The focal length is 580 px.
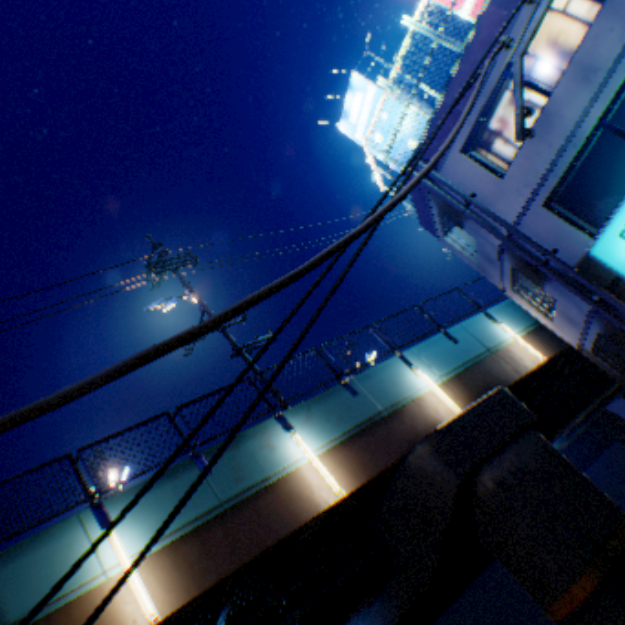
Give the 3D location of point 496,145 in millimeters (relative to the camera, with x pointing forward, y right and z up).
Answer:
(18172, 5621, 5284)

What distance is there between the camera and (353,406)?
17119mm

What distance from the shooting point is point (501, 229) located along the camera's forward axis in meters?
18.3

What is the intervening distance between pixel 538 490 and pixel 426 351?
5.16 m

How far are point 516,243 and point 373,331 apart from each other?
203 inches

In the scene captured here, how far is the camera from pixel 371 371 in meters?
18.4

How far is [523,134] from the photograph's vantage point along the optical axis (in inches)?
281

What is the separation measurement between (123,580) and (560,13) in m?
17.5

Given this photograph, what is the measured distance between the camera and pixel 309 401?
1670 centimetres

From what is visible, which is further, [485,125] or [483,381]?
[483,381]

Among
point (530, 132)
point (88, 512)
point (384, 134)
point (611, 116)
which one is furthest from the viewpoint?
point (384, 134)

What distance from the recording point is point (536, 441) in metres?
17.5

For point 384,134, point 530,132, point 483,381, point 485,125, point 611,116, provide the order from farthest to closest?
point 384,134 → point 483,381 → point 485,125 → point 611,116 → point 530,132

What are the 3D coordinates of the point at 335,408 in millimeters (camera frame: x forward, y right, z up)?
(16844, 518, -2459)

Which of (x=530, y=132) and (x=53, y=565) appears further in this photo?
(x=53, y=565)

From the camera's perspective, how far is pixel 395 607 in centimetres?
1861

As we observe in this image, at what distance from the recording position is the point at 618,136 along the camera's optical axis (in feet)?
50.3

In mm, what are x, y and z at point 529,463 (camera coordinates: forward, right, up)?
(16851, 5501, -3703)

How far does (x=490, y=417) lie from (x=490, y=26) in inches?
438

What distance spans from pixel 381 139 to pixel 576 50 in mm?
8262

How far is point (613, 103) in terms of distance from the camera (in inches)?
610

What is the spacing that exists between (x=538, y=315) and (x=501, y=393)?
4030 millimetres
